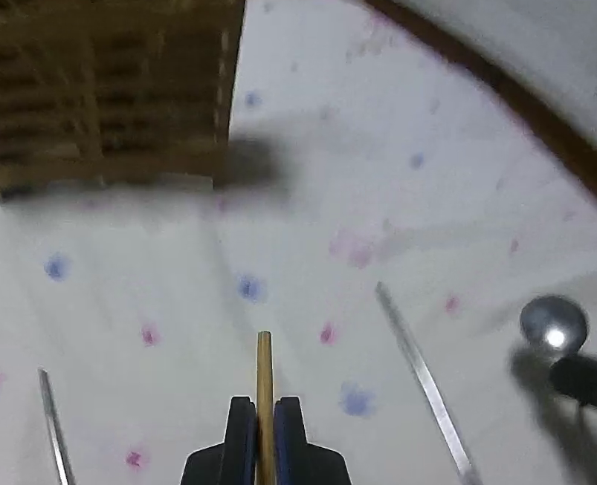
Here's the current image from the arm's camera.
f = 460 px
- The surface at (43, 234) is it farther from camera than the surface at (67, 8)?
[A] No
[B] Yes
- B
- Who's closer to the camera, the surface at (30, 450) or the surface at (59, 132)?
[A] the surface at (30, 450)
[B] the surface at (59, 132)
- A
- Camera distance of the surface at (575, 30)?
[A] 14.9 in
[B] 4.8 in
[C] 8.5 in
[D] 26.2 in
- D
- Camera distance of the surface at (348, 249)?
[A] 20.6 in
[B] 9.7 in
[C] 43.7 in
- B
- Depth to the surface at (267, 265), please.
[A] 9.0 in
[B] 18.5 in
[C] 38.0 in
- A
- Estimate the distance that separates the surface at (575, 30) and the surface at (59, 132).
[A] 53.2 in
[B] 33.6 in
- B
